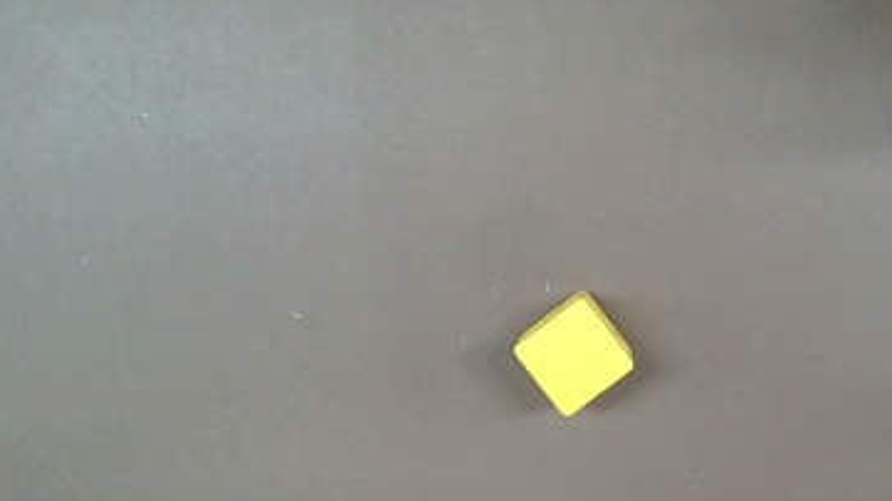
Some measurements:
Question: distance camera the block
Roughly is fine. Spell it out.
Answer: fifty-three centimetres

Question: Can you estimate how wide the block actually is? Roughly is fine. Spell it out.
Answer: five centimetres

